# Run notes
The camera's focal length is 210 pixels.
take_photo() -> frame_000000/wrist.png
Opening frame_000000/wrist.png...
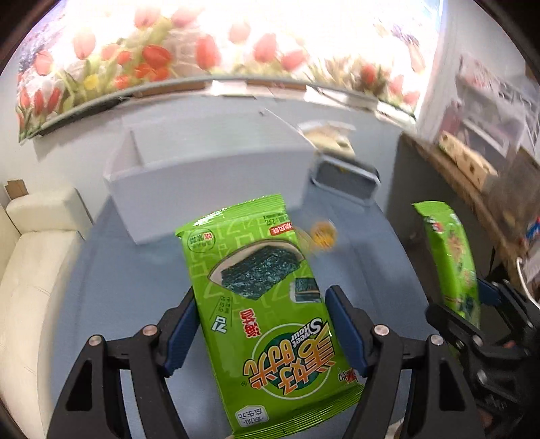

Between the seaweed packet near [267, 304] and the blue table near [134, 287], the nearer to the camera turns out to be the seaweed packet.
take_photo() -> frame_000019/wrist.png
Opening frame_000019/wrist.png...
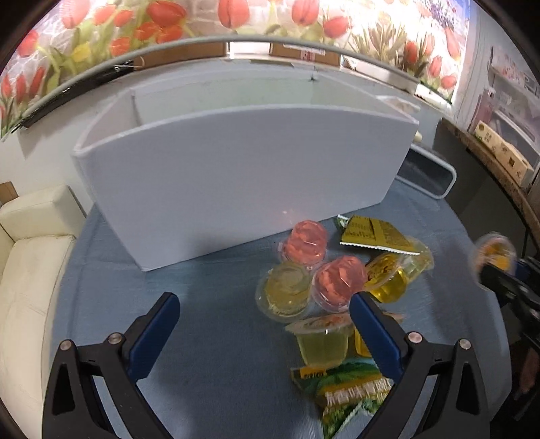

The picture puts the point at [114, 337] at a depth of 6.0 centimetres.
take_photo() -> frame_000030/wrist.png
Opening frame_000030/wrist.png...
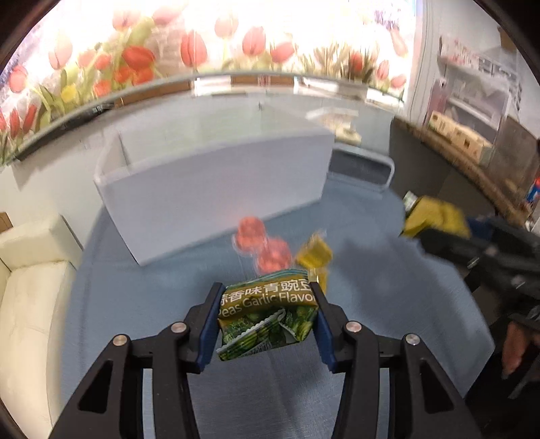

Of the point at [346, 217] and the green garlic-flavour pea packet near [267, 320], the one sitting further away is the point at [346, 217].
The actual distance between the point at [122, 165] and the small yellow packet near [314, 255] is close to 31.8 centimetres.
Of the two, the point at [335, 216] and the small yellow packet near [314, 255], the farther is the point at [335, 216].
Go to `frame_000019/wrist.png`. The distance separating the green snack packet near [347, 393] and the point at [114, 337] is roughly 12.3 centimetres.
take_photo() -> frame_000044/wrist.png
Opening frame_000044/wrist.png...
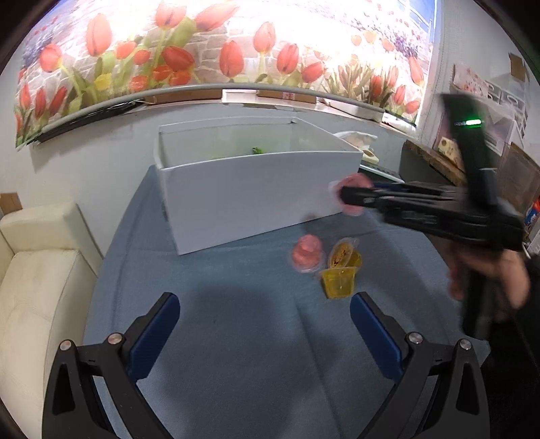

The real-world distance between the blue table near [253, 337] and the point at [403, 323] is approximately 18.7 centimetres.
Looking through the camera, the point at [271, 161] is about 21.9 centimetres away.
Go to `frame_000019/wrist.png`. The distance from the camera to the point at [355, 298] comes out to 10.3 centimetres.
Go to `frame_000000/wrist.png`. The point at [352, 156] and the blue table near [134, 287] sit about 45.4 centimetres from each other.
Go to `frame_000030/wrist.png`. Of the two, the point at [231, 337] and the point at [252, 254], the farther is the point at [252, 254].
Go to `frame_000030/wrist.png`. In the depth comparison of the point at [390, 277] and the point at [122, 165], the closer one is the point at [390, 277].
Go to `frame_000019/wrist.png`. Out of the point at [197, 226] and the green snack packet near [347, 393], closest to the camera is the green snack packet near [347, 393].
